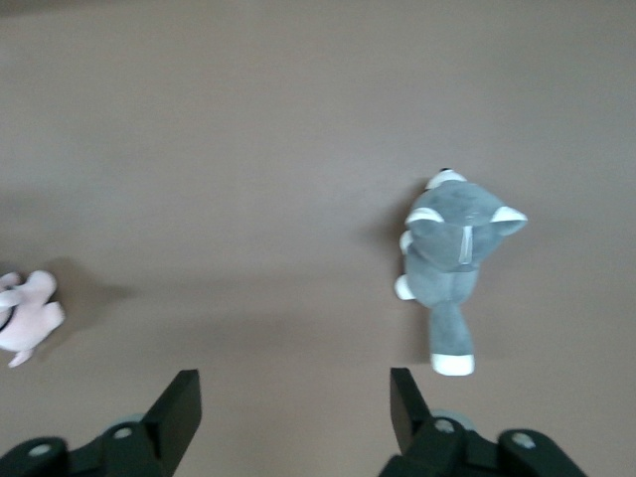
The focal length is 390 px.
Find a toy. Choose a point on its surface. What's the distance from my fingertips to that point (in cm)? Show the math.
Where the fingertips would meet: at (295, 380), depth ≈ 16.4 cm
Toy: at (30, 318), depth ≈ 56.7 cm
Forward = object depth − fingertip depth = 56.7 − 16.4 = 40.3 cm
Right of the fingertips ≈ -42.1 cm
Down from the fingertips ≈ 5.7 cm
Total distance = √(forward² + right² + down²) = √(40.3² + (-42.1)² + 5.7²) = 58.6 cm
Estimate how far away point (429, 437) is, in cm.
10.4
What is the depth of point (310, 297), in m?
0.62
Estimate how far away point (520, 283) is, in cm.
60.9
